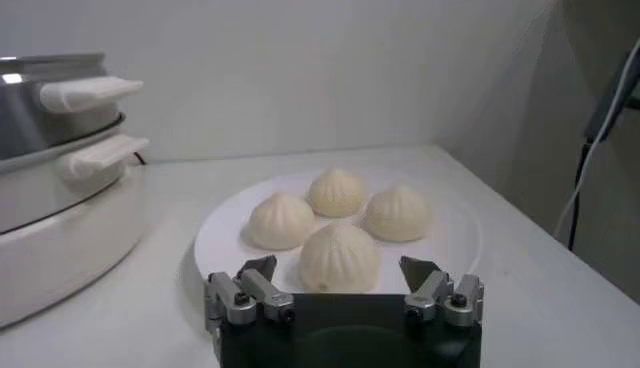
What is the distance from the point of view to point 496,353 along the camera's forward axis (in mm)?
265

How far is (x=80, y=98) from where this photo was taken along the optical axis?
28.1cm

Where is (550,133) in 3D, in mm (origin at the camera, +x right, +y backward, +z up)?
(478, -685, 110)

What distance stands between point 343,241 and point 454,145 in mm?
481

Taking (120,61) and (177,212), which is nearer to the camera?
(177,212)

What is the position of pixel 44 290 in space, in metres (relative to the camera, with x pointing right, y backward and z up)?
(-0.250, -0.291, -0.094)

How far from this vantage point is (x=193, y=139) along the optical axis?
657 mm

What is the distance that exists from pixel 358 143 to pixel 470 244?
14.28 inches

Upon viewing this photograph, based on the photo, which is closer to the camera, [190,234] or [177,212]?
[190,234]

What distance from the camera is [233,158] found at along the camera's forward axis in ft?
2.238

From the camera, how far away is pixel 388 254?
367 millimetres

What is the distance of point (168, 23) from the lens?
579 mm

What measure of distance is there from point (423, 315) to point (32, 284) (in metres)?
0.329

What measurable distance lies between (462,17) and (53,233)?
2.200 feet

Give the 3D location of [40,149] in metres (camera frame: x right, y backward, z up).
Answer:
(-0.238, -0.272, 0.030)

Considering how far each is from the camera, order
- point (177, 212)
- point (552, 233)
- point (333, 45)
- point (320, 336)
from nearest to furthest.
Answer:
point (320, 336) < point (177, 212) < point (333, 45) < point (552, 233)

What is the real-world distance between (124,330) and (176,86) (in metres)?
0.455

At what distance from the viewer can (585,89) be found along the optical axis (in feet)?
2.137

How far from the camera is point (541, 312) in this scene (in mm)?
299

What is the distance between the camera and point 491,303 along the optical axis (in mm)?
312

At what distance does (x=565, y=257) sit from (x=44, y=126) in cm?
53.6

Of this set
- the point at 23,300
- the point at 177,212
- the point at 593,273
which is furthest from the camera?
the point at 177,212
